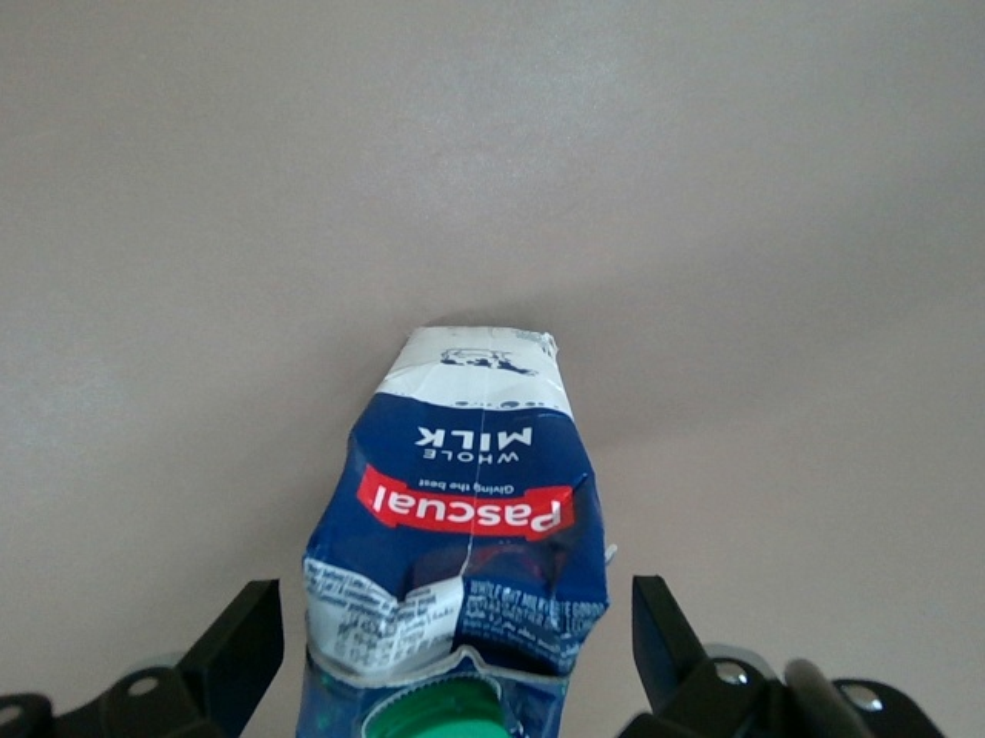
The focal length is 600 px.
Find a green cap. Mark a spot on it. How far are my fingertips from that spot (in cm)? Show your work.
Where the fingertips would meet: pixel (456, 588), depth ≈ 16.4 cm
Green cap: pixel (447, 711), depth ≈ 12.4 cm
Forward = object depth − fingertip depth = 12.4 − 16.4 = -4.0 cm
Right of the fingertips ≈ 0.1 cm
Down from the fingertips ≈ 1.2 cm
Total distance = √(forward² + right² + down²) = √((-4.0)² + 0.1² + 1.2²) = 4.2 cm
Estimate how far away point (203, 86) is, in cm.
28.0
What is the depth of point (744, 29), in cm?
28.6
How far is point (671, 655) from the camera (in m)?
0.114
